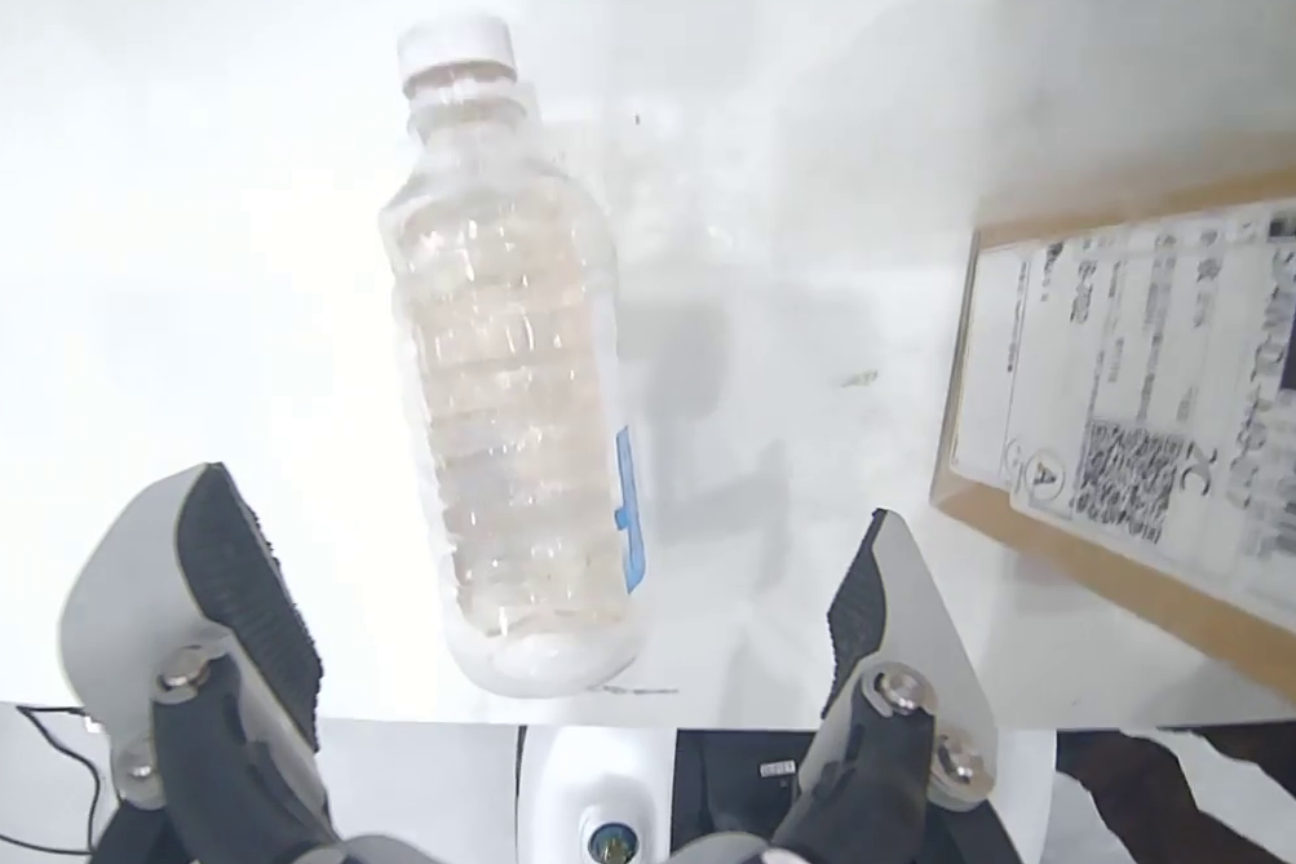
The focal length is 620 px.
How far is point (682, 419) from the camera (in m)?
0.221
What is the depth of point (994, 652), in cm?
25.3
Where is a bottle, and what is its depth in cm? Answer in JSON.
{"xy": [517, 377], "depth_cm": 15.6}
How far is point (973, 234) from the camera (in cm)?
20.4
